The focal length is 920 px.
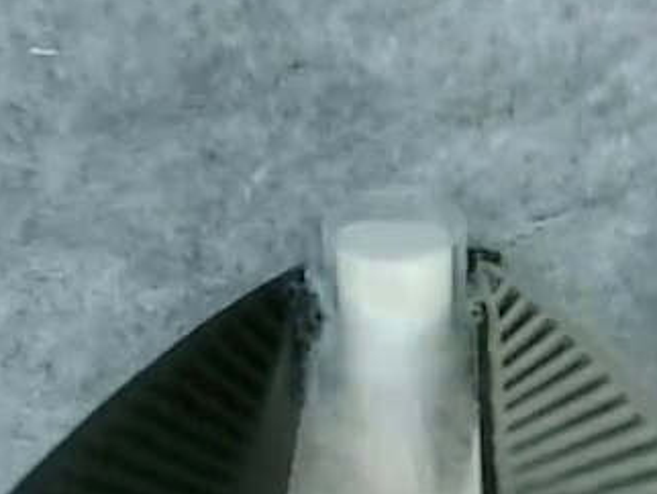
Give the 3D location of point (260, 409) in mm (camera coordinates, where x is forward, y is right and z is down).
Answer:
(105, -8, 18)

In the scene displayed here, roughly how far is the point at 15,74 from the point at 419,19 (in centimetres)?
4.2

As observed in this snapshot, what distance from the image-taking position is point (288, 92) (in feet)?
0.306

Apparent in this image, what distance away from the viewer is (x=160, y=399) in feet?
0.345

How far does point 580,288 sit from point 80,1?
6.2 cm

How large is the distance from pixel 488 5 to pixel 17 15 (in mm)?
46

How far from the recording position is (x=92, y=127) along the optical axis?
98 mm

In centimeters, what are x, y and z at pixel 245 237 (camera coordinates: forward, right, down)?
(10.4, -0.9, -0.1)

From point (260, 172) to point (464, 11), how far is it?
2.8cm

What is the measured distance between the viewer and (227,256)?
10.6 cm

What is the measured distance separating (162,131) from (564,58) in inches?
1.66

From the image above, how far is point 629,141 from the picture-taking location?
93mm

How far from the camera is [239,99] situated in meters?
0.094

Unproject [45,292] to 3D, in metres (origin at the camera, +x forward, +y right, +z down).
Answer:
(0.111, -0.033, 0.005)

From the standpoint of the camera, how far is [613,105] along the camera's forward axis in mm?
91

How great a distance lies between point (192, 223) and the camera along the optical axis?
0.340ft

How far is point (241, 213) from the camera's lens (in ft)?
0.335

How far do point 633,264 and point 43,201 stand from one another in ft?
0.215
